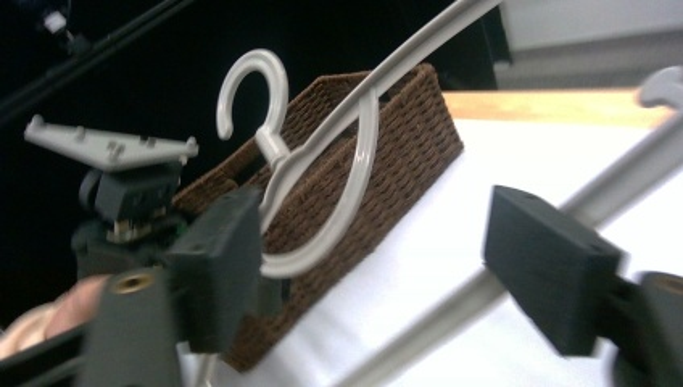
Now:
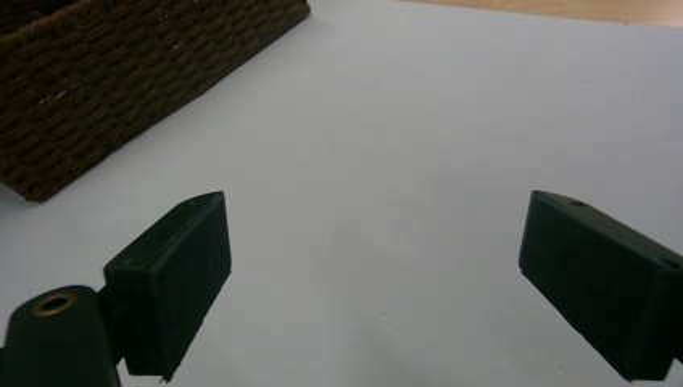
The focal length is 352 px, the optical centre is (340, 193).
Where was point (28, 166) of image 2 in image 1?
[241, 345]
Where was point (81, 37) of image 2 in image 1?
[282, 232]
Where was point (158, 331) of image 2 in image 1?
on the gripper
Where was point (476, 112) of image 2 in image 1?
out of view
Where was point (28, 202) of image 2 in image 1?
[240, 373]
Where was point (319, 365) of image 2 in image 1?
out of view
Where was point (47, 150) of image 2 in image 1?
[255, 329]
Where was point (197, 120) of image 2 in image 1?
[374, 284]
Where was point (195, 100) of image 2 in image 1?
[367, 259]
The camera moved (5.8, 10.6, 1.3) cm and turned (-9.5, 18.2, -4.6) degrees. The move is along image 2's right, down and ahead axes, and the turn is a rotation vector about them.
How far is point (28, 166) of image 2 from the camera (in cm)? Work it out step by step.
Same point in image 1: (241, 345)
Lens distortion: small
Without the rotation = (241, 345) rotated by (9.5, -18.2, 4.6) degrees = (102, 284)
Parallax in y = 284 - 166 = 118 px
Pixels from centre = 284 - 193 = 91 px
Depth = (focal length · move down - pixels from centre · move ahead) / parallax = (352 · 10.6 - 91 · 1.3) / 118 = (3731.2 - 118.3) / 118 = 3612.9 / 118 = 30.6 cm
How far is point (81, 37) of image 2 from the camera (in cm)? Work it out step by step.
Same point in image 1: (282, 232)
Lens distortion: small
Without the rotation = (282, 232) rotated by (9.5, -18.2, 4.6) degrees = (156, 164)
Parallax in y = 164 - 37 = 127 px
Pixels from centre = 164 - 193 = -29 px
Depth = (focal length · move down - pixels from centre · move ahead) / parallax = (352 · 10.6 - (-29) · 1.3) / 127 = (3731.2 - (-37.7)) / 127 = 3768.9 / 127 = 29.7 cm
